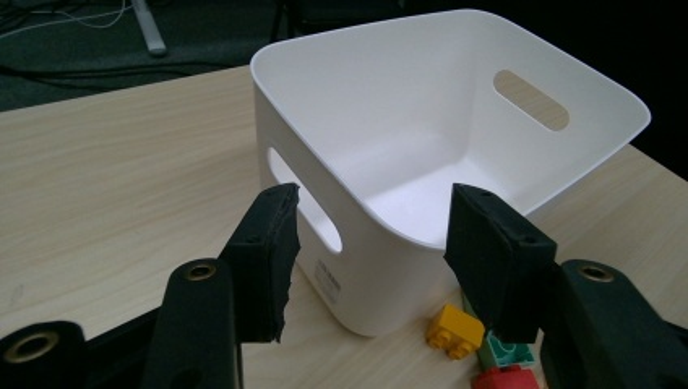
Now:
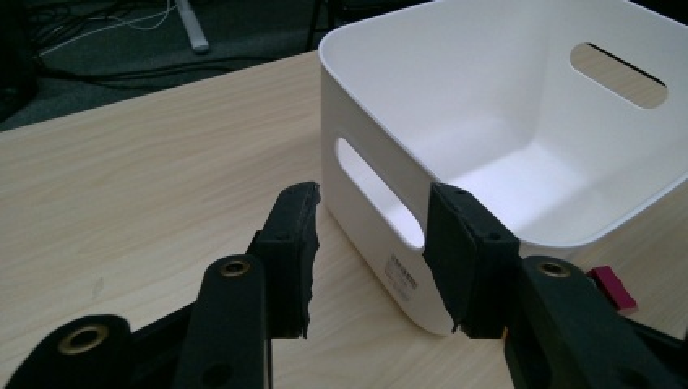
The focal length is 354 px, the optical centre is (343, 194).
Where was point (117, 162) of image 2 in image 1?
[49, 165]
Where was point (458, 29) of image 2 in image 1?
[391, 51]
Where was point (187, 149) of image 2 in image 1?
[126, 154]
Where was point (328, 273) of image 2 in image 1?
hidden
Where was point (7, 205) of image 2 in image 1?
out of view
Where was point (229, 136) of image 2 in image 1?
[172, 143]
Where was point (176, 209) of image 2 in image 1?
[110, 214]
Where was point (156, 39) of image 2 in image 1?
[109, 39]
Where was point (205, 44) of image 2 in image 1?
[162, 47]
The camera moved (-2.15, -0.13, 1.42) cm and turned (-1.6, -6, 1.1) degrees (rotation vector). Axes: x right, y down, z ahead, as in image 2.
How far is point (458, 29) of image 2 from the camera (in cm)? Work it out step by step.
In image 1: (391, 51)
Lens distortion: small
Without the rotation = (391, 51) rotated by (1.6, 6, -1.1) degrees = (427, 35)
Disparity in x = 427 − 458 = -31 px
Pixels from centre = 427 − 343 = 84 px
Depth = (focal length × move right − pixels from centre × move ahead) / disparity = (354 × (-2.15) − 84 × 1.42) / (-31) = (-761.1 − 119.28) / (-31) = -880.38 / (-31) = 28.4 cm
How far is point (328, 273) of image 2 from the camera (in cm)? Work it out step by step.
In image 1: hidden, so can't triangulate
Estimated depth ≈ 28.0 cm
